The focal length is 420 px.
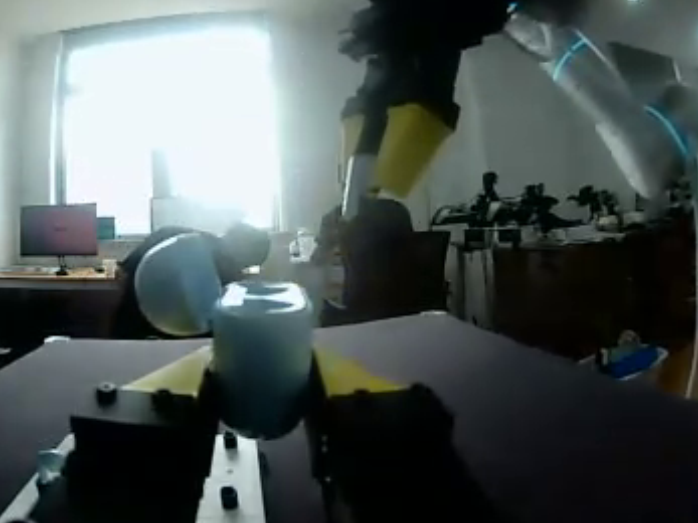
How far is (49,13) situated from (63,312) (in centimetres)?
197.9

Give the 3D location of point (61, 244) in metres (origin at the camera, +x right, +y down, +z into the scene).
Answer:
(-1.726, -0.049, 2.144)

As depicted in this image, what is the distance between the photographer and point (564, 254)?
1.615 metres

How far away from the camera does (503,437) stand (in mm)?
297

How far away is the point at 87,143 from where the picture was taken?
93.51 inches

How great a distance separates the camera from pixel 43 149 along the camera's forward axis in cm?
226.9

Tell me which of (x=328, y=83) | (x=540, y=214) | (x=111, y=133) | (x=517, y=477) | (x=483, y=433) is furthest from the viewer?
(x=328, y=83)

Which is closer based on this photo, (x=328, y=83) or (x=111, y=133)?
(x=111, y=133)

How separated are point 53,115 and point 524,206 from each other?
296.6 centimetres

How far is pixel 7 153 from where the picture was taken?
2052 mm

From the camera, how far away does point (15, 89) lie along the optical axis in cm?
205.8

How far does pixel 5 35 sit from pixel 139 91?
3.646 ft

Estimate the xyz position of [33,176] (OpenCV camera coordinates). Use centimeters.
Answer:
(-214.4, -52.5, 226.7)

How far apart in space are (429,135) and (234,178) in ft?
8.636

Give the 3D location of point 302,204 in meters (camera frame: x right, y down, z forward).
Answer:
(-0.304, -0.378, 2.769)

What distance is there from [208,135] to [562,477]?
9.024ft

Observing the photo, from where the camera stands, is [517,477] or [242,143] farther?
[242,143]

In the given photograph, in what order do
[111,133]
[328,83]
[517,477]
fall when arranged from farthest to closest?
[328,83], [111,133], [517,477]

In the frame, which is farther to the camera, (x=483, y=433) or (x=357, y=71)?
(x=357, y=71)

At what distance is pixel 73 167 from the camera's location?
93.05 inches

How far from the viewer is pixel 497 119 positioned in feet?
9.481

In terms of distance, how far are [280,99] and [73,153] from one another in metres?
1.499

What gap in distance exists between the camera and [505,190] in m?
2.949
